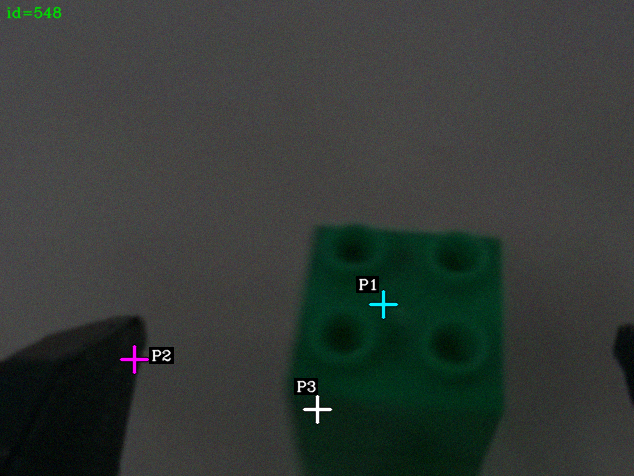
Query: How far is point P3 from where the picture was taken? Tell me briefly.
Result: It's about 103 millimeters away.
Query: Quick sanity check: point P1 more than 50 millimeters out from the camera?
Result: Yes.
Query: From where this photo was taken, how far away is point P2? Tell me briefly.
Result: About 97 millimeters from the camera.
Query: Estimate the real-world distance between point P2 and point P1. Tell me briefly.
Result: Best guess: 38 millimeters.
